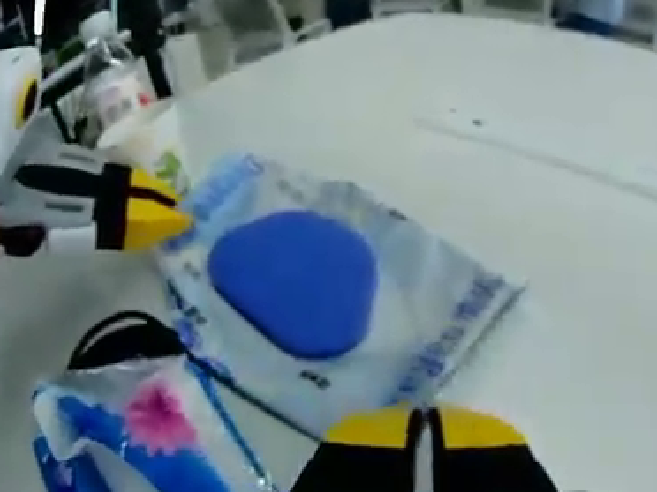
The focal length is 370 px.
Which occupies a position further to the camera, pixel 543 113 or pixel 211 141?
pixel 211 141

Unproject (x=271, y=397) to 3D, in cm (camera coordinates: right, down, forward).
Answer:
(-2.6, 6.2, 14.6)

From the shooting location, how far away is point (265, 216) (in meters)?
0.231

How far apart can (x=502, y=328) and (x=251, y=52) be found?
7.178 feet

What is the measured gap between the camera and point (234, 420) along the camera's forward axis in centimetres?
15.2

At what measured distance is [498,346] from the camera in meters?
0.148

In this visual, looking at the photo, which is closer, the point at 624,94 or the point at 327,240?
the point at 327,240

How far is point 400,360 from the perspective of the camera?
0.476 ft

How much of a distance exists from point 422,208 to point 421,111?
154mm

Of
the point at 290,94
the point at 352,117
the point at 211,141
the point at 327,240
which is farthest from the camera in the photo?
the point at 290,94

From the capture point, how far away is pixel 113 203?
0.197m

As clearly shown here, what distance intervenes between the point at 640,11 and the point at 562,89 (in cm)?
252.0

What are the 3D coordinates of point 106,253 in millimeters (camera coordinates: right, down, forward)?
(-190, 6, 277)

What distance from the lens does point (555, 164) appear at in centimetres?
23.7

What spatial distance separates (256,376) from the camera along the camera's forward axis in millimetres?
156

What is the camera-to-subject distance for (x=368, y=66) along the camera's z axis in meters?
0.488

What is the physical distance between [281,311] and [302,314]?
0.038 ft

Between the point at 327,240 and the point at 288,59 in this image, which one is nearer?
the point at 327,240

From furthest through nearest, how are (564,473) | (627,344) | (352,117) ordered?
1. (352,117)
2. (627,344)
3. (564,473)

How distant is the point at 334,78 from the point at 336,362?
1.353 feet

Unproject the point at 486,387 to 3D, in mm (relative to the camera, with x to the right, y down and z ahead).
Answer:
(63, 59, 137)

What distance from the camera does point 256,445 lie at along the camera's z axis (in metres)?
0.142

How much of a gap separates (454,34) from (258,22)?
60.45 inches
